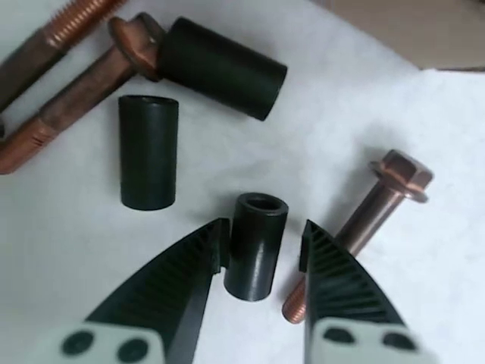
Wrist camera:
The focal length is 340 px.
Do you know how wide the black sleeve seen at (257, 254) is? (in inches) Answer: Approximately 0.7 inches.
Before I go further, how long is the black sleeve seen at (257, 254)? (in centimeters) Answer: Maybe 3.8 centimeters.
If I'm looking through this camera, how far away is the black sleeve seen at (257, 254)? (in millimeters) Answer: The black sleeve seen at (257, 254) sits about 115 millimeters away.
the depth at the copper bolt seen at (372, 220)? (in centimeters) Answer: Approximately 11.4 centimeters.
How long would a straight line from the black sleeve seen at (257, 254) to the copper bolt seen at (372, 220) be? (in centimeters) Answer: Roughly 4.0 centimeters.
